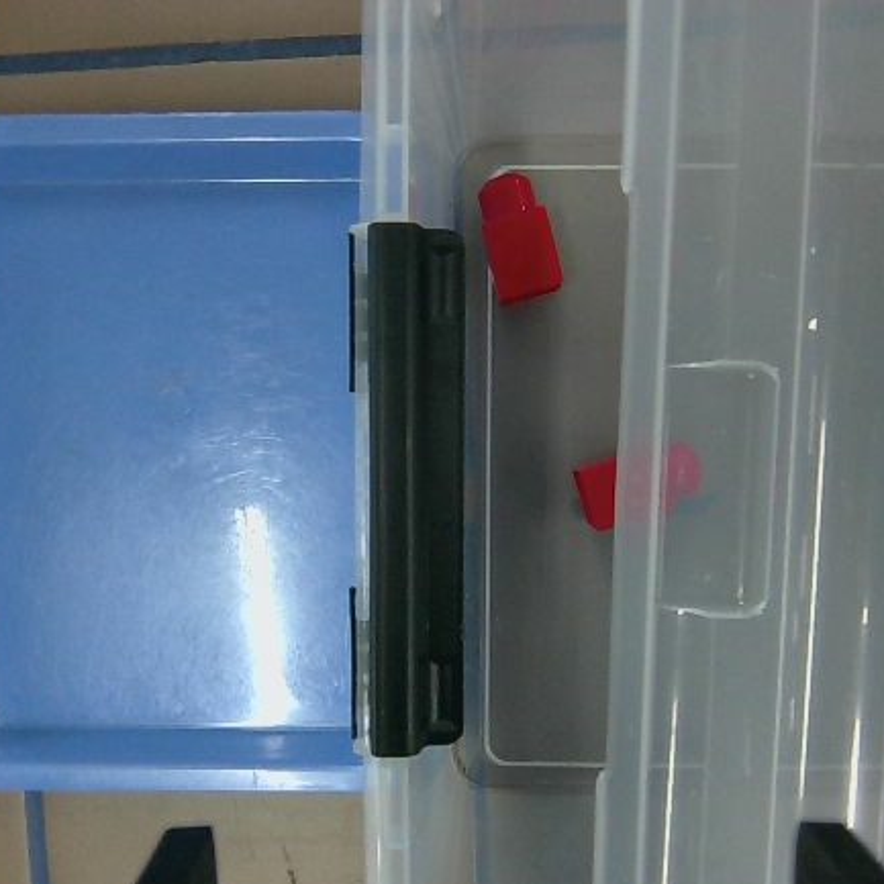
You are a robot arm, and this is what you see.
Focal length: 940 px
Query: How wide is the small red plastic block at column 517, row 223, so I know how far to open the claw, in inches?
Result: 1.3 in.
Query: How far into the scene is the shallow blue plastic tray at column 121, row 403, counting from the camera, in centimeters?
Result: 48.7 cm.
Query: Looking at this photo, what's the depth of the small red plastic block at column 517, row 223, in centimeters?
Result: 43.7 cm.
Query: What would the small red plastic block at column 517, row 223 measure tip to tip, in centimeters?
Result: 6.0 cm.
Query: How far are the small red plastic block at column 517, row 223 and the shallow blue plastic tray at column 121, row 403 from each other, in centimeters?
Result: 22.0 cm.
